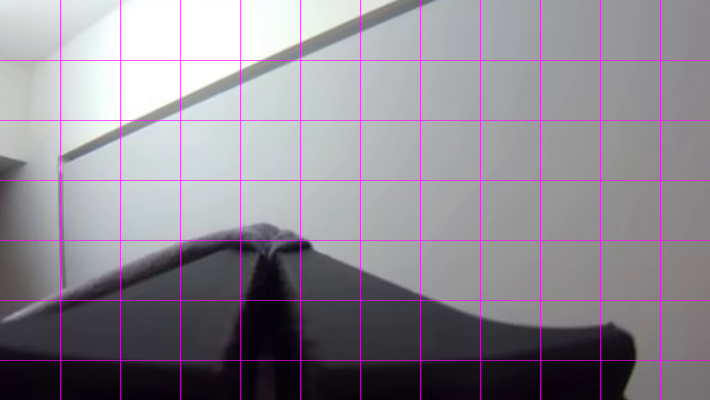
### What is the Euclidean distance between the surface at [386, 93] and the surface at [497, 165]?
Roughly 10.0 inches in a straight line.

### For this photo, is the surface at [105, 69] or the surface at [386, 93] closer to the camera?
The surface at [386, 93], by the look of it.

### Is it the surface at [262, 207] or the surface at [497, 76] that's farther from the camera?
That's the surface at [262, 207].

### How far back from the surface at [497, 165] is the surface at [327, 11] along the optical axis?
By about 6.4 inches.

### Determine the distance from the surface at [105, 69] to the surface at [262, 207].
It's about 27.8 inches.

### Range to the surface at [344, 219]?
About 38.9 inches from the camera.

